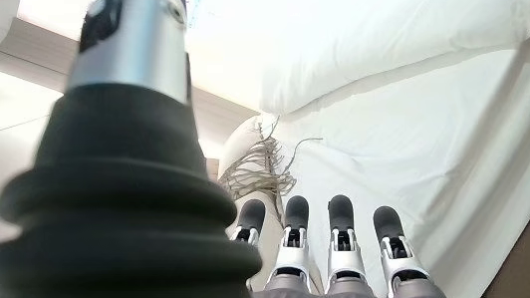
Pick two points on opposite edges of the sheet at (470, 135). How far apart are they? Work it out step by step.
Real span ≈ 32.8 cm
Endpoints: (446, 55), (506, 255)
Apparent span = sqrt((506 - 446)^2 + (255 - 55)^2) = 209 px
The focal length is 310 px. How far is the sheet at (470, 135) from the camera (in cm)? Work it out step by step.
Distance = focal length * real span / apparent span = 310 * 32.8 / 209 = 48.7 cm
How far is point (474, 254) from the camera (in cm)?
49.1
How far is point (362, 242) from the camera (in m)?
0.574
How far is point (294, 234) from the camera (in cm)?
14.2
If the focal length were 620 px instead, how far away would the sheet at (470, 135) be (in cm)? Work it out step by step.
Distance = focal length * real span / apparent span = 620 * 32.8 / 209 = 97.3 cm
